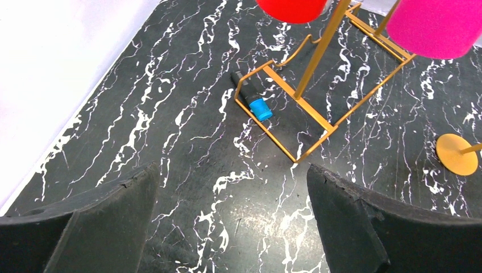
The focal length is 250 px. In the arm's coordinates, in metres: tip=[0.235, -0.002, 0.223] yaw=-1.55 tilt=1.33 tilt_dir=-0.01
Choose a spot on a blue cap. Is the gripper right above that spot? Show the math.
Blue cap: pixel (258, 106)
Where the gripper would land: (217, 218)
Gap right in the image ≈ 0.060 m
Gap up in the image ≈ 0.173 m
Image right, in the arm's axes = (cos(yaw), sin(yaw)) = (cos(-1.55), sin(-1.55)) = (0.021, -1.000)
Image up, in the arm's axes = (-sin(yaw), cos(yaw)) = (1.000, 0.021)
Move = gap right · image right + gap up · image up = 0.060 · (0.021, -1.000) + 0.173 · (1.000, 0.021) = (0.174, -0.056) m
Target = tip + move = (0.235, -0.002) + (0.174, -0.056) = (0.409, -0.058) m
Distance to move = √(0.174² + (-0.056)²) = 0.183 m
Lined up (within 0.02 m)? 0.183 ≥ 0.02, so no
